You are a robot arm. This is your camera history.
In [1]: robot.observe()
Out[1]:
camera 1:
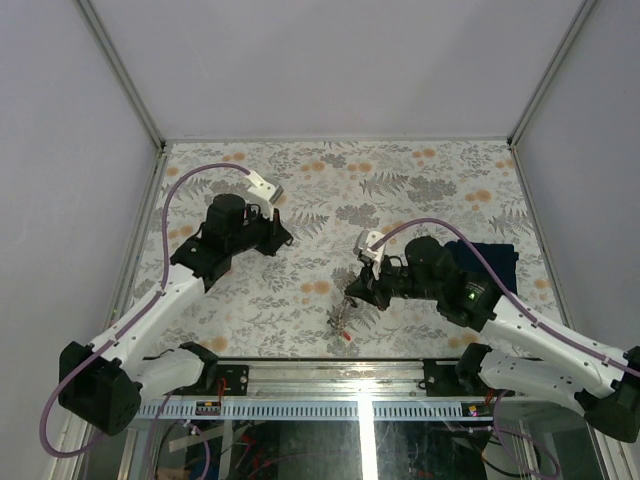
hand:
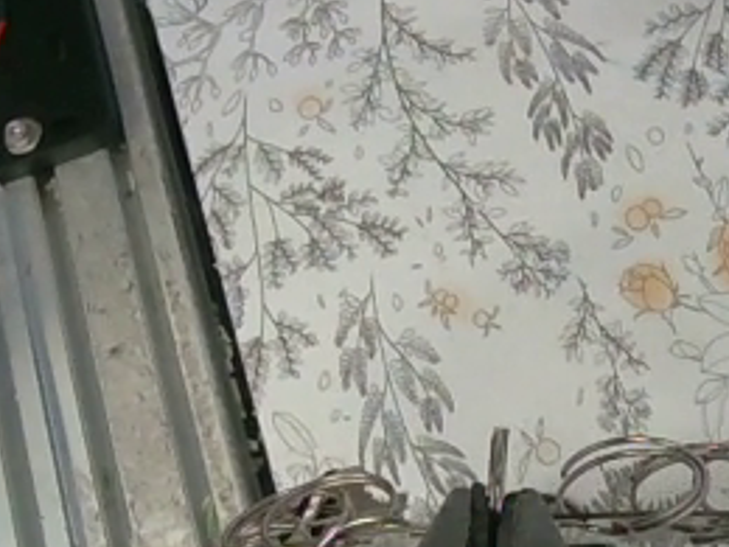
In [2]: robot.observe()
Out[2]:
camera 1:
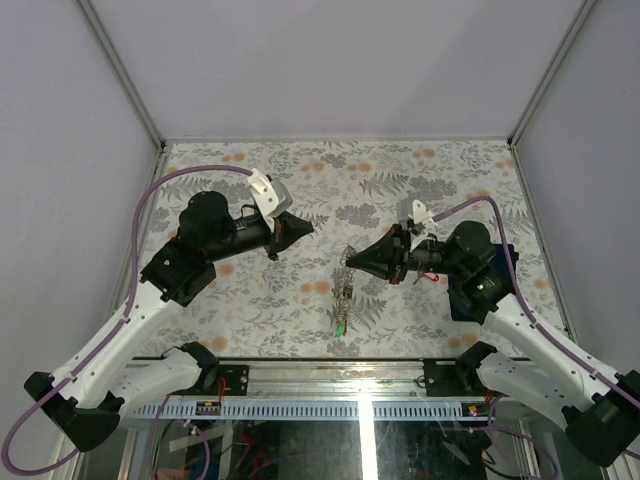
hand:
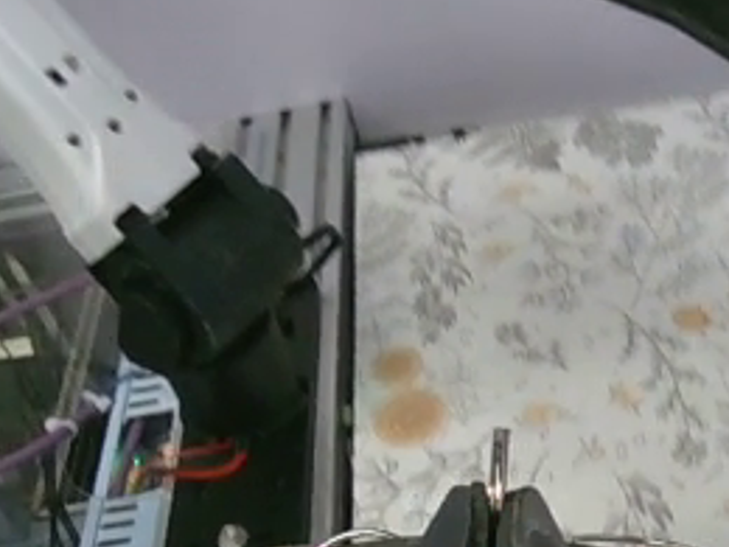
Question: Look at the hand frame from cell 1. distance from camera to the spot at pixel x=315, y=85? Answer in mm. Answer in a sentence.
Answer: The camera is separated from the spot at pixel x=315, y=85 by 424 mm.

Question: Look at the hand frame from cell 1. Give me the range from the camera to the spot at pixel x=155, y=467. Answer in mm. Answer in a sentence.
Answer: The spot at pixel x=155, y=467 sits 382 mm from the camera.

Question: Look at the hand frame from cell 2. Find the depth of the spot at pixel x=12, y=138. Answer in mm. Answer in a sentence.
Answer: The spot at pixel x=12, y=138 lies at roughly 494 mm from the camera.

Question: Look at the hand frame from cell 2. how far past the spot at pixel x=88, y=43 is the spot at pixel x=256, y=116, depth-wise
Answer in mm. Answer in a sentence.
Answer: Behind the spot at pixel x=88, y=43, at a greater camera distance, sits the spot at pixel x=256, y=116, by 329 mm.

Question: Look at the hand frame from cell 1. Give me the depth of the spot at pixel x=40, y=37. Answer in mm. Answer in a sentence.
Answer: The camera's distance to the spot at pixel x=40, y=37 comes out to 449 mm.

